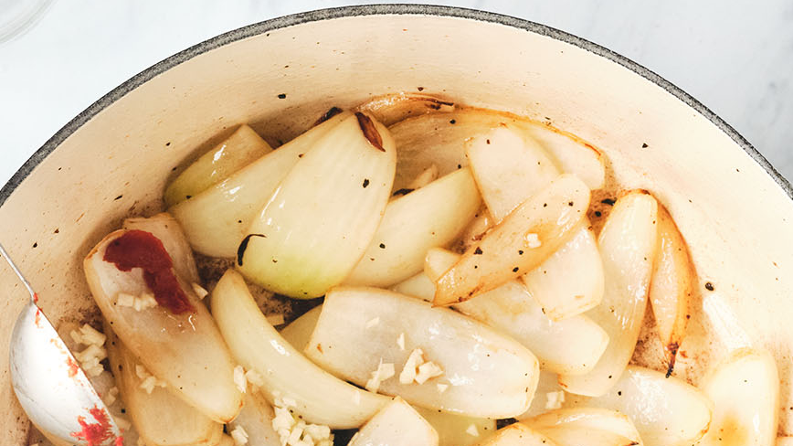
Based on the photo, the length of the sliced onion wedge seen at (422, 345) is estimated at 65 mm.
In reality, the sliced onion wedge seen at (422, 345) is 27 mm wide.
